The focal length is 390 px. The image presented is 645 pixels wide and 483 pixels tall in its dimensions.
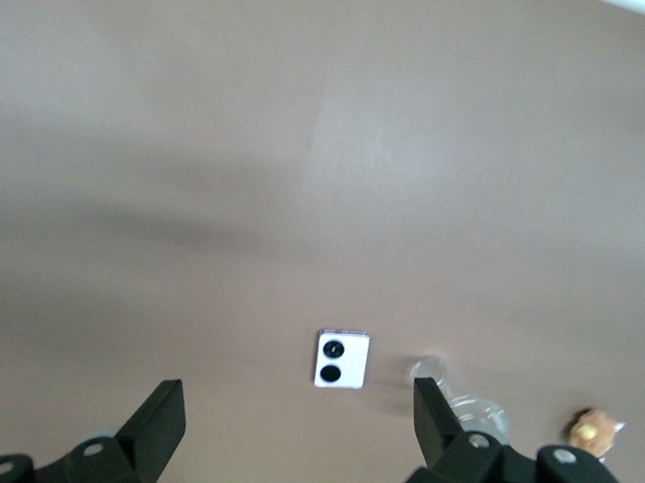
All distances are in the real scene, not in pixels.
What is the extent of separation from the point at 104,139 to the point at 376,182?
36.0cm

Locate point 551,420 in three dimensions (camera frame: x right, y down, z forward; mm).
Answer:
(382, 299, 650)

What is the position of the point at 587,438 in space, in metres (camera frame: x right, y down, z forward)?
(0.424, 0.316, 0.625)

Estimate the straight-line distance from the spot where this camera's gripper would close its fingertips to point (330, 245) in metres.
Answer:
0.393

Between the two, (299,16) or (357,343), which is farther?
(357,343)

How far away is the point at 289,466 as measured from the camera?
2.058ft

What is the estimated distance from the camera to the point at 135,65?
0.481 meters

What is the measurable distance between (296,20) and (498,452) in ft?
1.693

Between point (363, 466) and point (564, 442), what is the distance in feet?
1.150

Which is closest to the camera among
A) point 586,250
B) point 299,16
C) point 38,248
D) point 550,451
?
point 550,451

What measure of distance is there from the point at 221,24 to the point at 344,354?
0.479 m

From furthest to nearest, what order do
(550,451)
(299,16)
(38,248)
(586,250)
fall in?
(586,250)
(38,248)
(299,16)
(550,451)

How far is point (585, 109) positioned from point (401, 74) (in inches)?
10.48

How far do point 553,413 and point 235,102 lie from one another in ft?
2.293

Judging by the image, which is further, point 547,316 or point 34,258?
point 547,316

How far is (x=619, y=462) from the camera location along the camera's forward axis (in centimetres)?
68.2

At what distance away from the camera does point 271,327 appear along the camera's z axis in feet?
1.878

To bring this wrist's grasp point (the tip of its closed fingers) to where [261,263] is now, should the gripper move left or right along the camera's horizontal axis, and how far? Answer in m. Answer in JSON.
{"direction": "left", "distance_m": 0.078}

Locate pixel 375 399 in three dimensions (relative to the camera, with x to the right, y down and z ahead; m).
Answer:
(0.080, 0.248, 0.614)

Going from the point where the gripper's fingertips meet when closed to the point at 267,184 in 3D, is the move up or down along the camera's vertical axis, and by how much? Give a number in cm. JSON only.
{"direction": "up", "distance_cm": 13.9}

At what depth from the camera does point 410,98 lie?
1.696 ft

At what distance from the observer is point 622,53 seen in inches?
20.70

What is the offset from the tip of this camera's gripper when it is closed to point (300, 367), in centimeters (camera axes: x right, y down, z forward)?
(-2.6, 12.9, 42.7)

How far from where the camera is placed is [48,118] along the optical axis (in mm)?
486

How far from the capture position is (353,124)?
518mm

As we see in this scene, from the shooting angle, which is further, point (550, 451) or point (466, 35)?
point (466, 35)

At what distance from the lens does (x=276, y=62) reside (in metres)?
0.494
